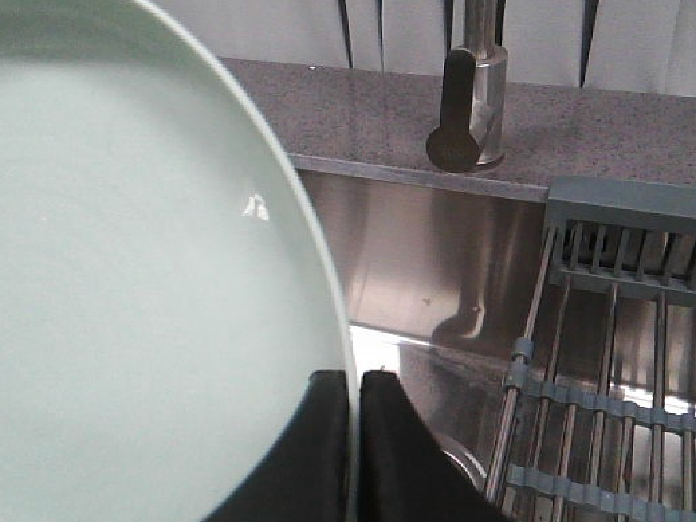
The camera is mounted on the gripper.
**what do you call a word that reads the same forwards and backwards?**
it's called a palindrome.

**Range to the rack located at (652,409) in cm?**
43.0 centimeters

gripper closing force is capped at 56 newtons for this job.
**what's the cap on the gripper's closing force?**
it's capped at 56 newtons.

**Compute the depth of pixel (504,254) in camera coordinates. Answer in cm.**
57.9 centimeters

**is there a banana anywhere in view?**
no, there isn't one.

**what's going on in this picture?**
a pale, round plate-like item is held up close to the camera by dark gripper fingers, with a metal sink and a rack behind it.

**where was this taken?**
it's at a stainless steel sink with a speckled counter behind it.

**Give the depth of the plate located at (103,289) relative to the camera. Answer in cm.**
16.0 centimeters

